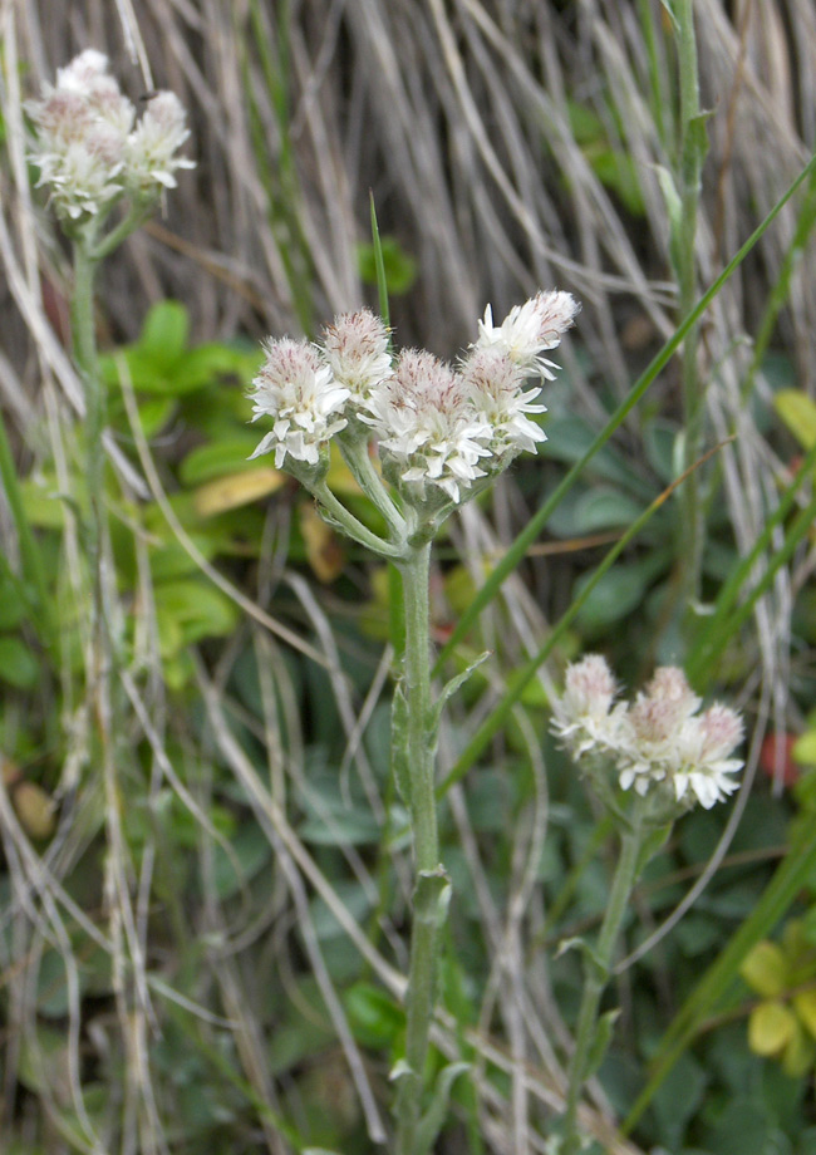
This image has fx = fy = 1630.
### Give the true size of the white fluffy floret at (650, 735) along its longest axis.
Around 21 millimeters long.

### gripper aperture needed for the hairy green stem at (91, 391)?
About 2 millimeters, judging by the image.

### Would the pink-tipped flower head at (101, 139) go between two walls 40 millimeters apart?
yes

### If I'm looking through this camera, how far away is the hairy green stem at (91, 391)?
Roughly 204 millimeters.

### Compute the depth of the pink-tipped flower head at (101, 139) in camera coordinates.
I'd say 200 millimeters.

